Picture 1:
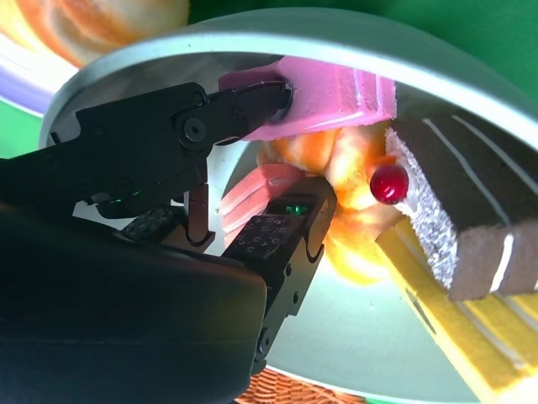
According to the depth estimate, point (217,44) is 7 cm from the camera.
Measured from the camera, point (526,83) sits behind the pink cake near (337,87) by 3 cm.
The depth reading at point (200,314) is 6 cm.
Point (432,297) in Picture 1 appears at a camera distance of 11 cm.
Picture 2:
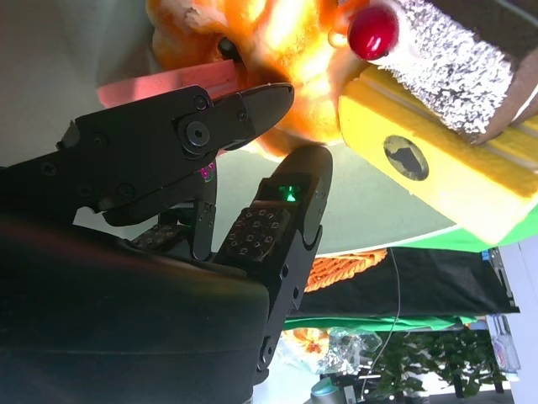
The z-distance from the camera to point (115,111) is 7 cm.
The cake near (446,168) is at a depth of 9 cm.
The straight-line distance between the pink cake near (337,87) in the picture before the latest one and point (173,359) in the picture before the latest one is 8 cm.
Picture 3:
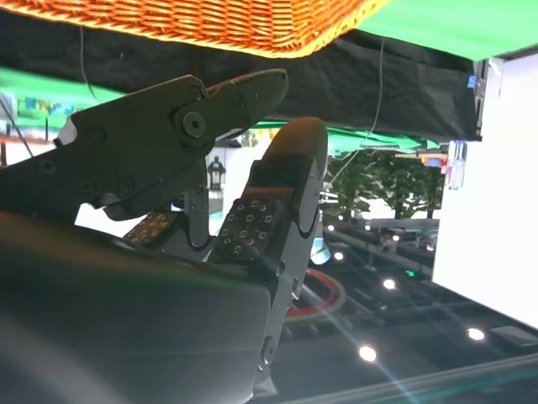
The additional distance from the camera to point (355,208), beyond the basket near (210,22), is 378 cm.
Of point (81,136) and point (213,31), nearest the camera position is point (81,136).
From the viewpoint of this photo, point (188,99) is 8 cm away.
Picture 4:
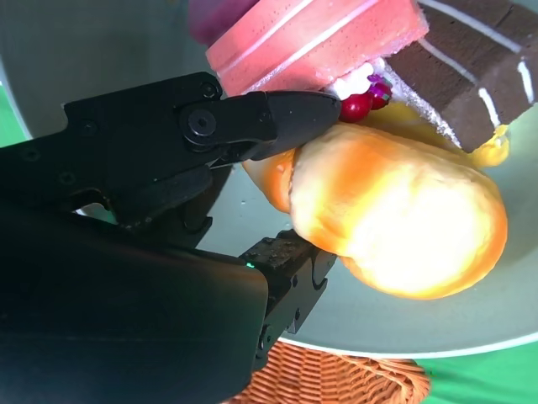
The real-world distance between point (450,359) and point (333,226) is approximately 27 cm.
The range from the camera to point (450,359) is 30 cm.
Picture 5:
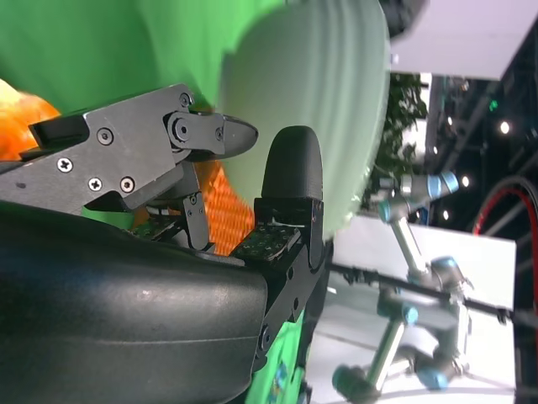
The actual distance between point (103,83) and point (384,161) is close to 404 cm.
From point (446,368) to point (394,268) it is 51 cm.
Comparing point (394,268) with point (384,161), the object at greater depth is point (384,161).
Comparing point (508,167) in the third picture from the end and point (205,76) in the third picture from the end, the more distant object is point (508,167) in the third picture from the end.
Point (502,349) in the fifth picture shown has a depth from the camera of 151 cm.
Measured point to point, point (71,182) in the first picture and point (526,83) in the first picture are 16 cm apart.
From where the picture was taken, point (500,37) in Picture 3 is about 46 cm away.
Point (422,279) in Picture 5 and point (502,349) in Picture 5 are 55 cm apart.
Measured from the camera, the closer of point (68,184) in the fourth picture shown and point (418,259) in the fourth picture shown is point (68,184) in the fourth picture shown.
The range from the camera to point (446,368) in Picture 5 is 130 cm.
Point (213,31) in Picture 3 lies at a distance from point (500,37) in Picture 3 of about 41 cm.
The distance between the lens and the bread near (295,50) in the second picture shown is 11 cm.
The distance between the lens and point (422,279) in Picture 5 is 143 cm.
